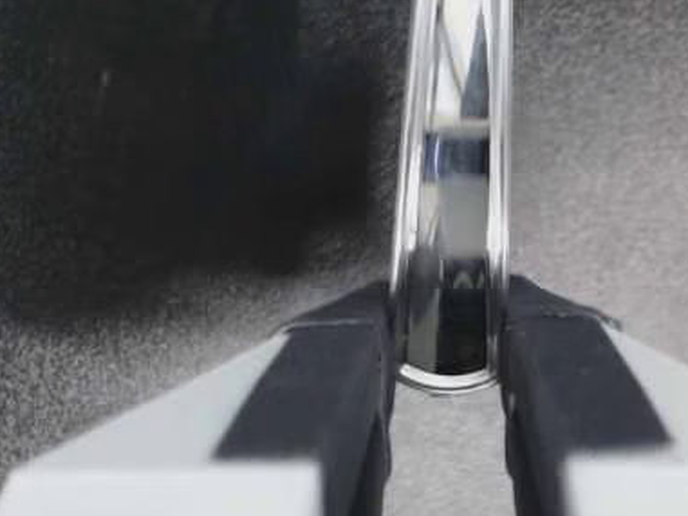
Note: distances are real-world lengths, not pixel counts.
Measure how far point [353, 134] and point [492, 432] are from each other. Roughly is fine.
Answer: About 6cm
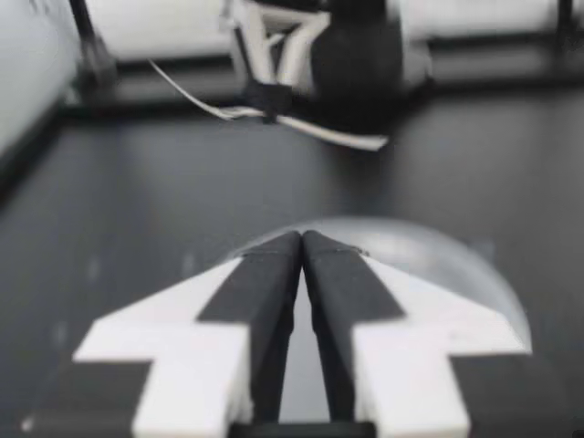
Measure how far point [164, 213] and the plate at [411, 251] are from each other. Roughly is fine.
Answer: About 26cm
